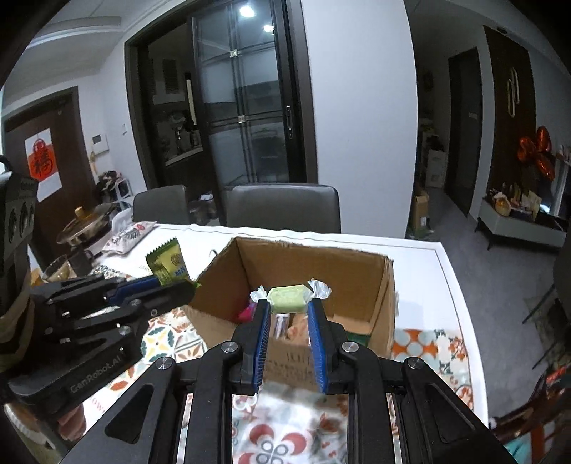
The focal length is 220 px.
nearer the camera? the surface at column 295, row 240 or the surface at column 436, row 261 The surface at column 436, row 261 is nearer the lens.
How much further from the camera does the surface at column 352, row 185 appear to be than the surface at column 319, row 121, in cm? Roughly 17.3 centimeters farther from the camera.
Which is more close to camera, the surface at column 443, row 101 or the surface at column 412, row 212? The surface at column 412, row 212, by the look of it.
What's the depth to the surface at column 299, row 110, in cm? The surface at column 299, row 110 sits about 116.1 centimeters away.
What's the spatial distance between the surface at column 319, row 121 and the surface at column 412, row 212, in cm? ~83.2 centimeters
